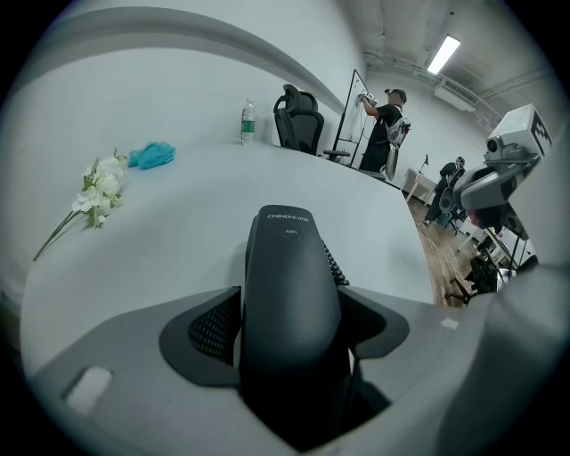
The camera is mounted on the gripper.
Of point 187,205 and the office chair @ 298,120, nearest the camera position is point 187,205.
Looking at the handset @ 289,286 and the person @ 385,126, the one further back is the person.
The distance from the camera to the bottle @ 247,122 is 52 cm.
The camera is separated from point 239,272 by 12 cm.
